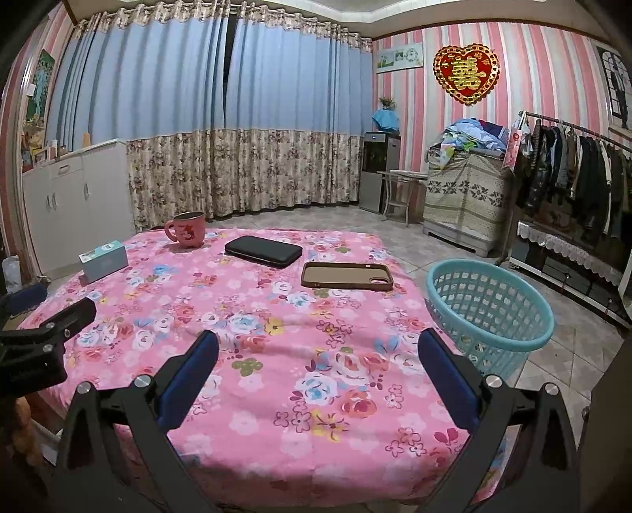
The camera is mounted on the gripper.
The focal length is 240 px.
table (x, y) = (x=276, y=394)
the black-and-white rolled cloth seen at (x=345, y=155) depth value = Not visible
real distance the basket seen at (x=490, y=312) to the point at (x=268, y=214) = 2.486 m
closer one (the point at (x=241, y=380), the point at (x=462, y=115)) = The point at (x=241, y=380)
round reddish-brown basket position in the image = Not in view
